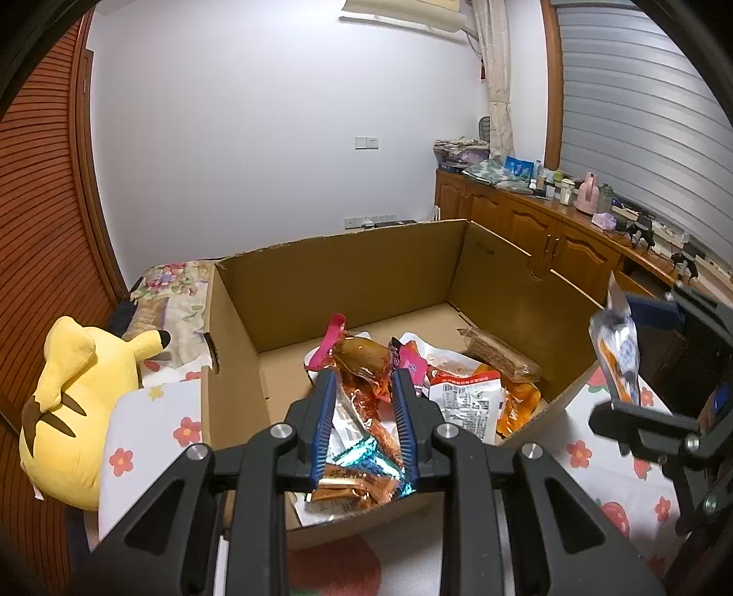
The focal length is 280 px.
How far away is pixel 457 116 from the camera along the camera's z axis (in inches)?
70.77

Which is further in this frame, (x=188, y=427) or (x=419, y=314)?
(x=419, y=314)

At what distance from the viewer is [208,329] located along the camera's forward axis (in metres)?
0.163

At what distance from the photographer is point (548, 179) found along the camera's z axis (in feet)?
4.488

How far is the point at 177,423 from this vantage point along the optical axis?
0.738 ft

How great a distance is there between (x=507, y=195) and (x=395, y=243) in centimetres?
148.5

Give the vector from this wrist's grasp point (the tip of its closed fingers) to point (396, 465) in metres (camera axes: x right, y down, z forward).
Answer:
(0.025, 0.090, 0.060)

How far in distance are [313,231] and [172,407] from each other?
1875mm

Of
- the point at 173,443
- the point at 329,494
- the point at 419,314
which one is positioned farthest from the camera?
the point at 419,314

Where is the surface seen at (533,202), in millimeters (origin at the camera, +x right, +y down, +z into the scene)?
(912, -547, 1253)

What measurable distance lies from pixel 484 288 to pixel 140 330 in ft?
2.967

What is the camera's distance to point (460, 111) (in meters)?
1.777

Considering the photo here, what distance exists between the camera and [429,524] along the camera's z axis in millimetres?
164

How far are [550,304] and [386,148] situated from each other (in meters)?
1.933

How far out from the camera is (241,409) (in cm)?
17.2

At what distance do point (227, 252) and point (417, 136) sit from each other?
1.642 meters

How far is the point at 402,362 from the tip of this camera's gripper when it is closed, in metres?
0.150

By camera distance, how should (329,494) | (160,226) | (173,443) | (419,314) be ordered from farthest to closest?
1. (160,226)
2. (419,314)
3. (173,443)
4. (329,494)

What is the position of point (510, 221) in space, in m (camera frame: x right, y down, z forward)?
(0.861, -0.484, 1.455)

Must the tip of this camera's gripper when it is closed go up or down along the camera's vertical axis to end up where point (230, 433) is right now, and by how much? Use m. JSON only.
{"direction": "down", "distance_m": 0.037}

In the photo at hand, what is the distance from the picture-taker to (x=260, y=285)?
0.270m

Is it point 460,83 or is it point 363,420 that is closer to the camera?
point 363,420

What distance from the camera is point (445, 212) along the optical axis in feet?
6.824

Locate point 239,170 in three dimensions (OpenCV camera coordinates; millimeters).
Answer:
(-811, -865, 1552)

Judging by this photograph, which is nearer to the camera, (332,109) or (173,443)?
(173,443)

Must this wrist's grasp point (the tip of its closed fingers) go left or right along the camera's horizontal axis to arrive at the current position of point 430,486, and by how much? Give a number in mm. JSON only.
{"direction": "right", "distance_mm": 18}

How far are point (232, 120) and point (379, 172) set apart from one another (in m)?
1.111
